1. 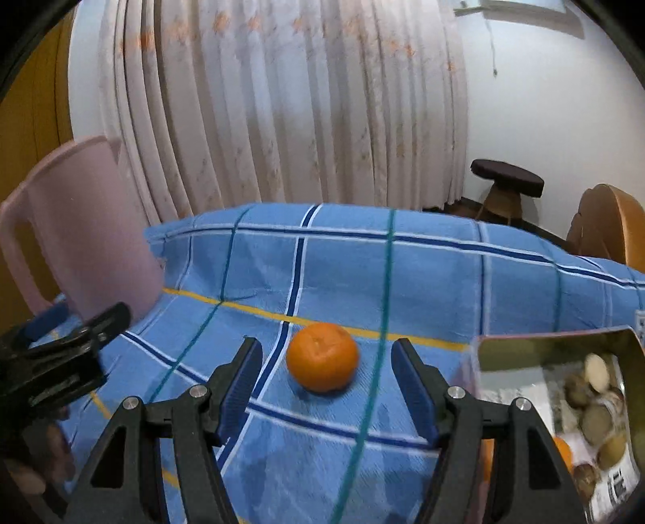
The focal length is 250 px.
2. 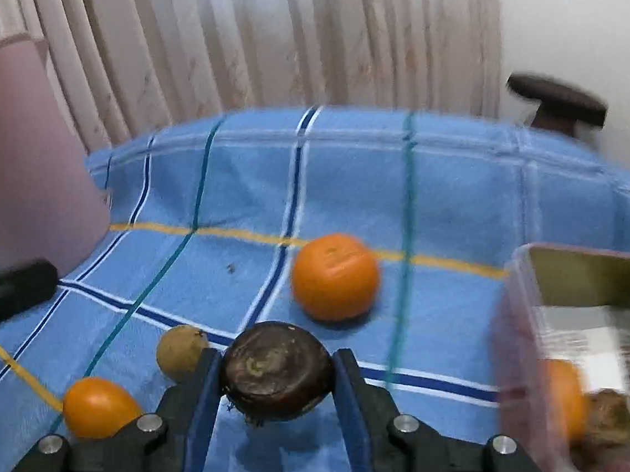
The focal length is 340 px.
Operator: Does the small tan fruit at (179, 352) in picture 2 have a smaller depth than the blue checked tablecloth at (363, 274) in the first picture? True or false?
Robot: true
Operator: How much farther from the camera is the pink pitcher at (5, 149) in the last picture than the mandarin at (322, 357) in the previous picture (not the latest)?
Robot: 4.4cm
